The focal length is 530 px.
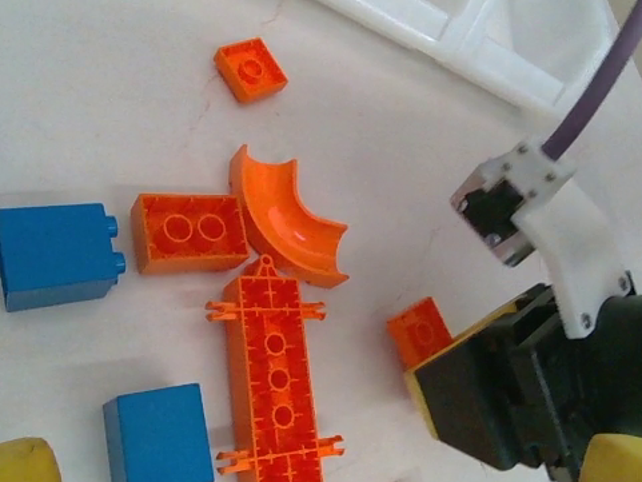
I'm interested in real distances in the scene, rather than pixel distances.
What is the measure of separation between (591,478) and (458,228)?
0.282 meters

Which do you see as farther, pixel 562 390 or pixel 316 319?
pixel 316 319

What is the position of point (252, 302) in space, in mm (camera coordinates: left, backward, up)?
(31, -238, -28)

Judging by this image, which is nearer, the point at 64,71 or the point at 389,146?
the point at 64,71

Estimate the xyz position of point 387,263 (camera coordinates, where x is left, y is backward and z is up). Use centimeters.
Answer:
(-4.0, -31.8, -1.4)

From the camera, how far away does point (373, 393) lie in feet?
0.918

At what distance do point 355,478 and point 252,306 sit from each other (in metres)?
0.103

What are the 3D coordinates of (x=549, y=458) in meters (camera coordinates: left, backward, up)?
(-0.087, -0.197, -0.083)

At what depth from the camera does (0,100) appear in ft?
0.766

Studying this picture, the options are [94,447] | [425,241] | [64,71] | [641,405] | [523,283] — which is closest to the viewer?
[641,405]

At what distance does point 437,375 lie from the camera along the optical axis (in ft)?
0.767

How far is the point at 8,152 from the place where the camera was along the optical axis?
227 millimetres

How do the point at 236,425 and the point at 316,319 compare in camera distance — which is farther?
the point at 316,319

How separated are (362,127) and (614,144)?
323 millimetres

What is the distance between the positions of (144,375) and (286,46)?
0.729 feet

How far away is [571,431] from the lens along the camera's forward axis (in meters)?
0.189

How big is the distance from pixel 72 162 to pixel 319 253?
0.422 ft

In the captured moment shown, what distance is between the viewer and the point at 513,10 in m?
0.487

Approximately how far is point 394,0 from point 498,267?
0.192m

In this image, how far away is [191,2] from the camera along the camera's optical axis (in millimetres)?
311

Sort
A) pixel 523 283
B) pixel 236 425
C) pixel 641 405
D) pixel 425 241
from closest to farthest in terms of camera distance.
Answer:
pixel 641 405 < pixel 236 425 < pixel 425 241 < pixel 523 283

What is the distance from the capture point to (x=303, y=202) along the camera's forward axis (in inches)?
11.88

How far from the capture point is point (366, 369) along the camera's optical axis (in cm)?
28.3
